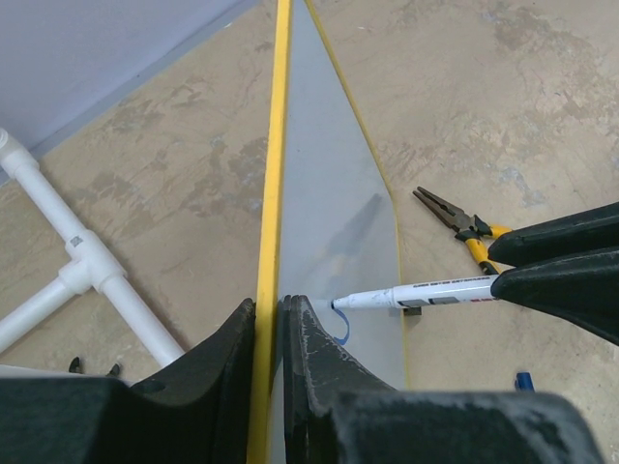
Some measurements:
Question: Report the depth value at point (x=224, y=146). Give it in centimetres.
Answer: 49.7 cm

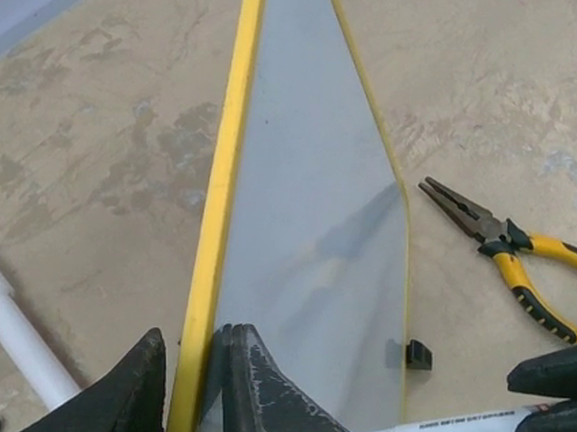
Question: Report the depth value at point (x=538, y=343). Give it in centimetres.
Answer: 41.7 cm

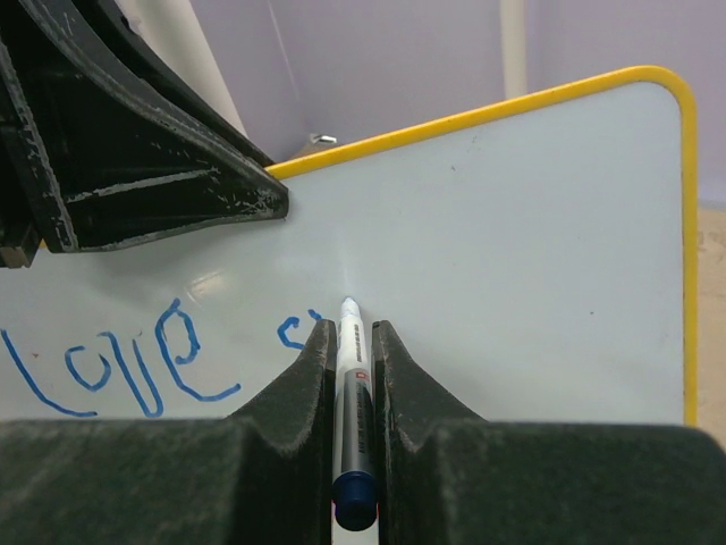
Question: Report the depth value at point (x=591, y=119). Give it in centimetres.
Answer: 18.5 cm

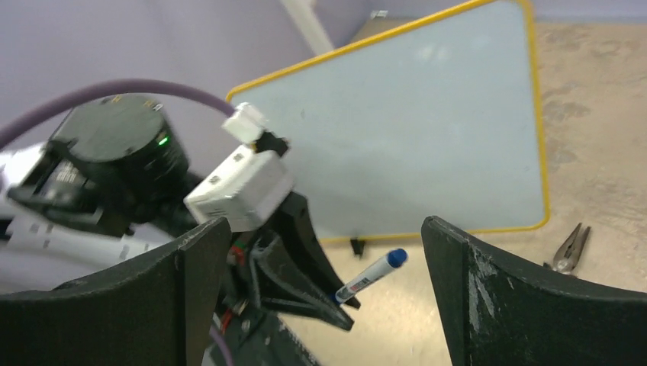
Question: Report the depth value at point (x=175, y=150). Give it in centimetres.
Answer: 22.2 cm

